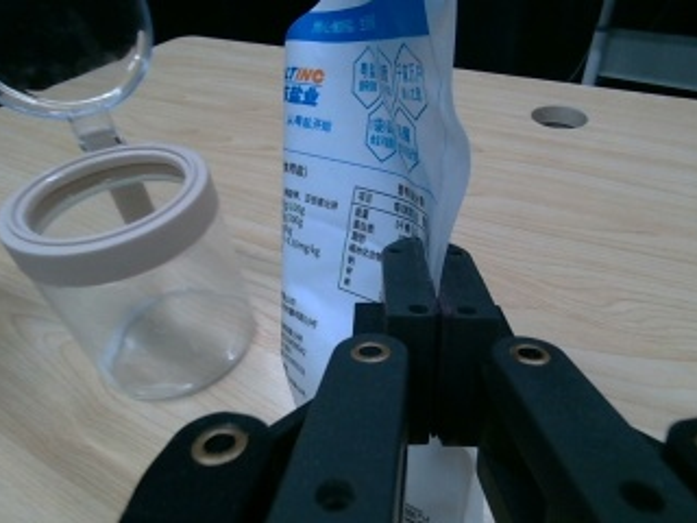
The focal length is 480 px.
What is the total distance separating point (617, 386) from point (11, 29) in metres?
0.296

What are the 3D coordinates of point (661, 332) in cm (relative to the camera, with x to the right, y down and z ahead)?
(15.7, 3.6, 22.6)

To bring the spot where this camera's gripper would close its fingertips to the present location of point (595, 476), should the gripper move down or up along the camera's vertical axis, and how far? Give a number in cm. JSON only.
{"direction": "down", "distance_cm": 1.6}

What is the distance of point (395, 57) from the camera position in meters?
0.103

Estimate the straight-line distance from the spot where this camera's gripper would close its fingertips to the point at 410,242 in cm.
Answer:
1.4

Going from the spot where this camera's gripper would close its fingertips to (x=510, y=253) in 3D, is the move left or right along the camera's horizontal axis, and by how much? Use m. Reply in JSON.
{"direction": "right", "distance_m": 0.082}

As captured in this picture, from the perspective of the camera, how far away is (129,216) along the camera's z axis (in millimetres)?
243

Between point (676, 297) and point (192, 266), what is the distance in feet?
0.802

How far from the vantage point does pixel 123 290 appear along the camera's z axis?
18.1 cm

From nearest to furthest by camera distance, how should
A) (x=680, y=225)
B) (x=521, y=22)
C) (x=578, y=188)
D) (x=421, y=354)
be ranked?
(x=421, y=354), (x=680, y=225), (x=578, y=188), (x=521, y=22)

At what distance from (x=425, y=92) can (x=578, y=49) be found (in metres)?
1.733

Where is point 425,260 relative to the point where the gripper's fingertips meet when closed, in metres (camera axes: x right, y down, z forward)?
(0.000, -0.007, -0.008)

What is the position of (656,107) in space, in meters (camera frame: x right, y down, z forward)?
(0.283, -0.141, 0.413)

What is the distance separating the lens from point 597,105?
0.425m

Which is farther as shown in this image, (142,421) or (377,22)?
(142,421)

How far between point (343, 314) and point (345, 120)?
0.056 meters

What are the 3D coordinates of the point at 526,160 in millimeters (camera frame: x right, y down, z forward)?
(140, -80, 363)

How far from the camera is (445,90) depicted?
95 millimetres

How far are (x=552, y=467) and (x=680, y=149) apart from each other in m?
0.405

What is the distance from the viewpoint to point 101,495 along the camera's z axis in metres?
0.196

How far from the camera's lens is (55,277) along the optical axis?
6.90 inches

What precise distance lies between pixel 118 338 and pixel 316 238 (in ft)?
0.351

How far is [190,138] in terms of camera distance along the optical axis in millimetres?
441

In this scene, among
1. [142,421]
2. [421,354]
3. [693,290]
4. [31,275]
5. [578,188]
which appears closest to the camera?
[421,354]

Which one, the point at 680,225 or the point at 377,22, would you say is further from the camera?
the point at 680,225

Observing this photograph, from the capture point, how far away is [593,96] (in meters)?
0.440

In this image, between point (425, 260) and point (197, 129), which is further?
point (197, 129)
